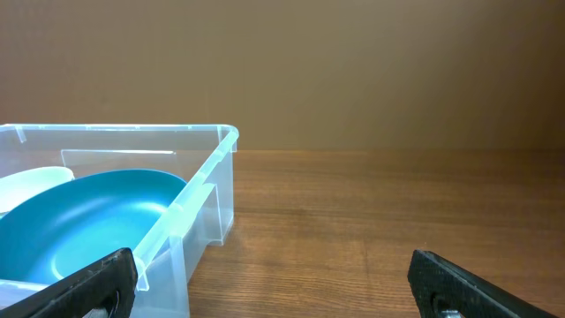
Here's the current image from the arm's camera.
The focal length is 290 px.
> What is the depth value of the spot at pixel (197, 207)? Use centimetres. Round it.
I'd estimate 24 centimetres.
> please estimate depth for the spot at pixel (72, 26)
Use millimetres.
Its depth is about 558 millimetres.
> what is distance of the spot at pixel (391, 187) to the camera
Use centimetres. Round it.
48 centimetres or so.
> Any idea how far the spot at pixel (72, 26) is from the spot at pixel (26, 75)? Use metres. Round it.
0.17 metres
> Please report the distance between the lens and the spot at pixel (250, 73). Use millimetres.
The camera is 571 millimetres from the spot at pixel (250, 73).
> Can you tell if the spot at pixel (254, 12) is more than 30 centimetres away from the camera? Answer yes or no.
Yes
